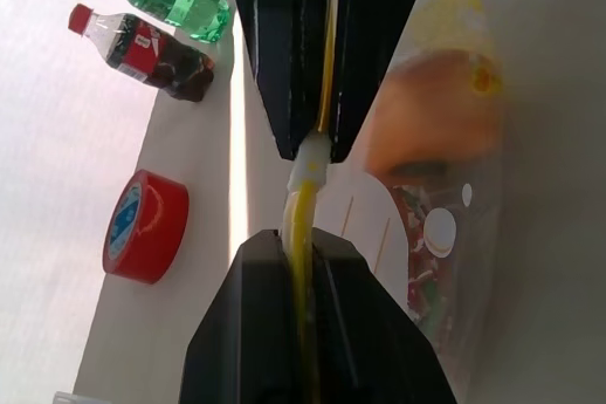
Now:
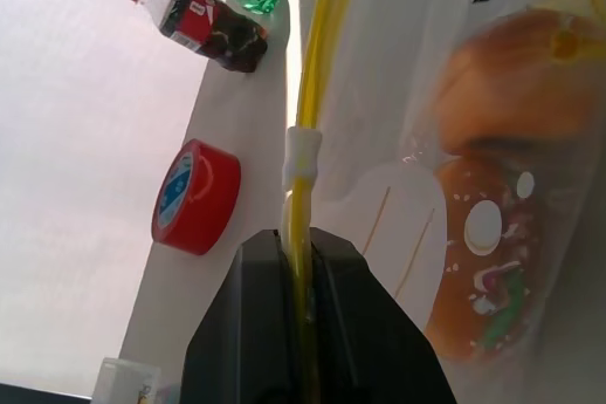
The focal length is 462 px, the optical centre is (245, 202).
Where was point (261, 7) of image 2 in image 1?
[207, 37]
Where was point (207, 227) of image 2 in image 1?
[157, 256]
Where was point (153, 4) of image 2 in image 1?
[99, 36]
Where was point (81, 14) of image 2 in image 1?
[30, 39]
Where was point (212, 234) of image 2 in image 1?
[162, 263]
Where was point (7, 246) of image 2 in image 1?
out of view
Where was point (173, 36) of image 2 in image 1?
[120, 68]
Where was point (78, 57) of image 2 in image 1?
[28, 82]
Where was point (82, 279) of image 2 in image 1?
[36, 306]
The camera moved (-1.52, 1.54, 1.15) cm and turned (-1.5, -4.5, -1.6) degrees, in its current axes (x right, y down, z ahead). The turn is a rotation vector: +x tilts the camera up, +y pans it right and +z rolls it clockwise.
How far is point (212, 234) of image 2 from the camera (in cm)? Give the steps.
In image 1: (162, 263)
Lens distortion: small
With the camera's turn undone = (162, 263) rotated by (1.5, 4.5, 1.6) degrees = (198, 248)
Disparity in x = 198 − 212 = -14 px
Pixels from centre = 198 − 245 = -47 px
Depth = (focal length × move right − pixels from centre × move ahead) / disparity = (462 × (-1.52) − (-47) × 1.15) / (-14) = (-702.24 − (-54.05)) / (-14) = -648.19 / (-14) = 46.3 cm
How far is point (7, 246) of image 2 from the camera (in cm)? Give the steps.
In image 1: out of view, so can't triangulate
Depth by eye ≈ 76.8 cm
